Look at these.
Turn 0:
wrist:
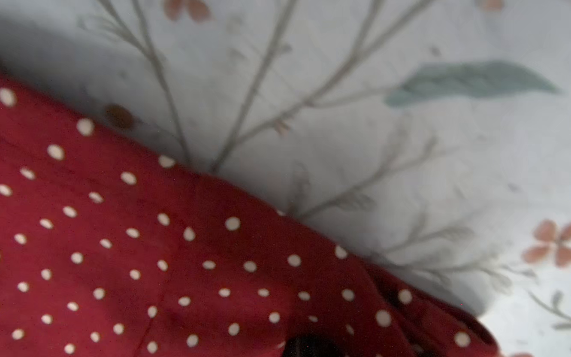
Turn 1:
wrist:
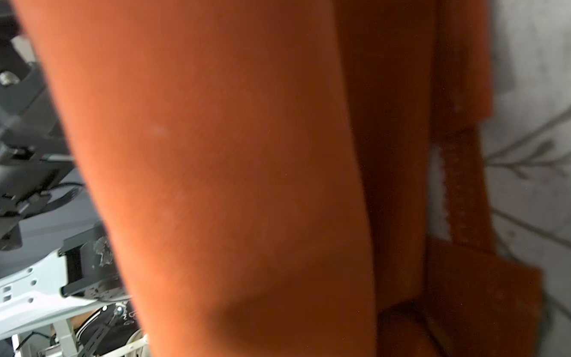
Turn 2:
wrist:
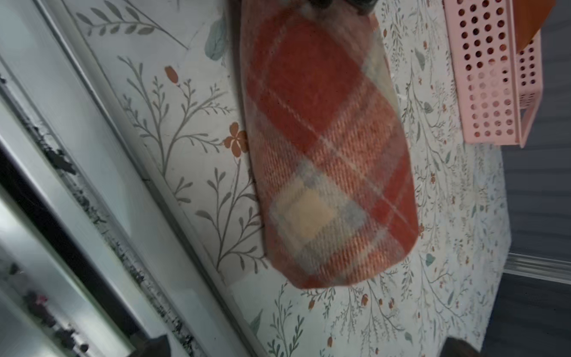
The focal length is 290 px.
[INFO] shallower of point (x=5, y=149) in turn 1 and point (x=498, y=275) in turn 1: point (x=498, y=275) in turn 1
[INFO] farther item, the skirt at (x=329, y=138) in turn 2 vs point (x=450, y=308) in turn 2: point (x=450, y=308) in turn 2
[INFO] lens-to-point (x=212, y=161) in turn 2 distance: 17.9cm
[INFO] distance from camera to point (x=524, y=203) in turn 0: 6.5cm
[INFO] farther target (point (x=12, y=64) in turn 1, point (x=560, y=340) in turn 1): point (x=12, y=64) in turn 1
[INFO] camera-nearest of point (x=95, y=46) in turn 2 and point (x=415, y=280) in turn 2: point (x=95, y=46) in turn 2
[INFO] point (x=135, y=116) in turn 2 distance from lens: 15.4cm
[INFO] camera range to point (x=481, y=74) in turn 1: 5.7cm
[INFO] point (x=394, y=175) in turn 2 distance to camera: 14.8cm
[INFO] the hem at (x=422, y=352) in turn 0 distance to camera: 8.0cm
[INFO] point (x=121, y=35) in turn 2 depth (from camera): 15.1cm
